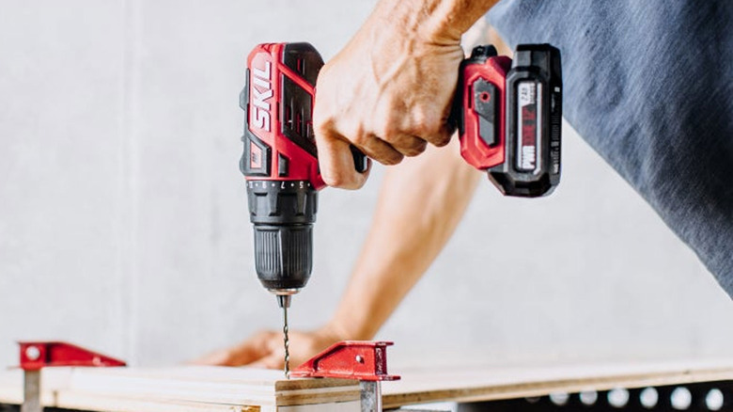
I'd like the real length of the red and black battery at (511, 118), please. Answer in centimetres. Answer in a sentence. That's around 9.8 centimetres.
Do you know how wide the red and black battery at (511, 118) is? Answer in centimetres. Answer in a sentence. That'd be about 6.8 centimetres.
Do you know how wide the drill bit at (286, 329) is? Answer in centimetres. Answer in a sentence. My estimate is 0.4 centimetres.
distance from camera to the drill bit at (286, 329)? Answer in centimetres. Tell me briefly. 109.9 centimetres or so.
